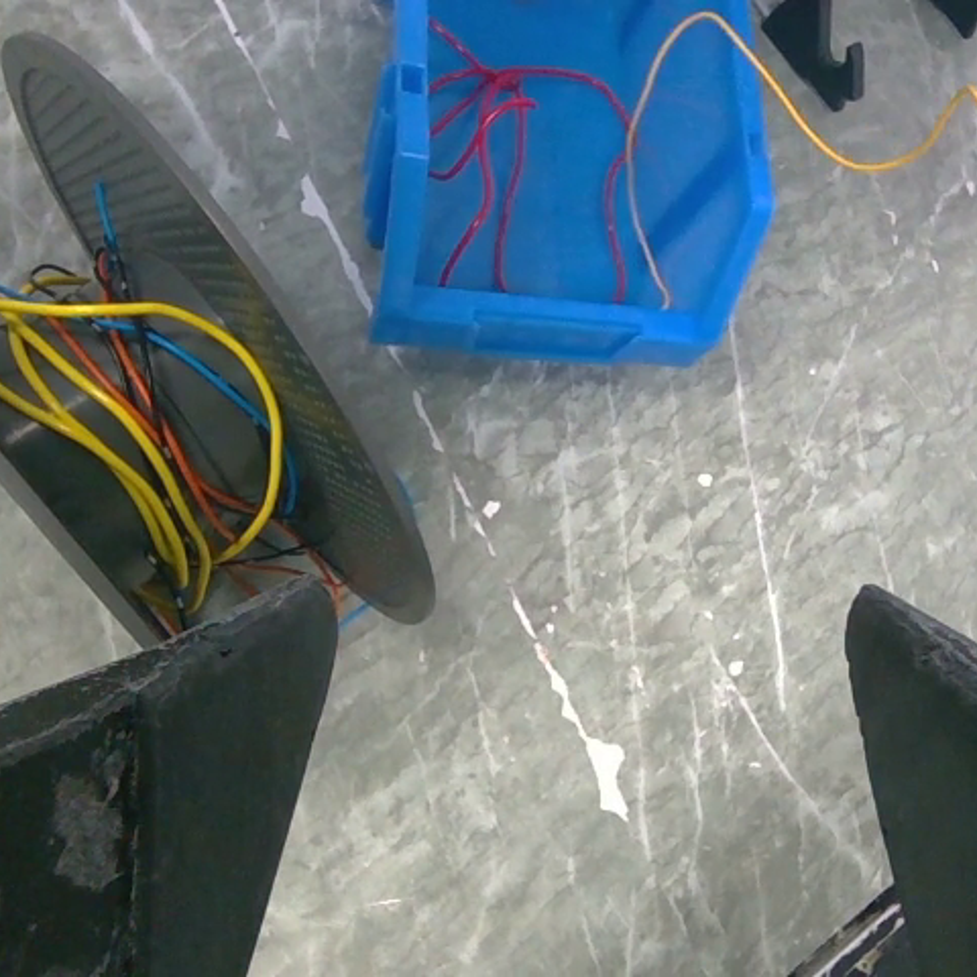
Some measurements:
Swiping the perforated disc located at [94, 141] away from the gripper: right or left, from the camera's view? Left.
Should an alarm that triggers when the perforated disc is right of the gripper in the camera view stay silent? Yes.
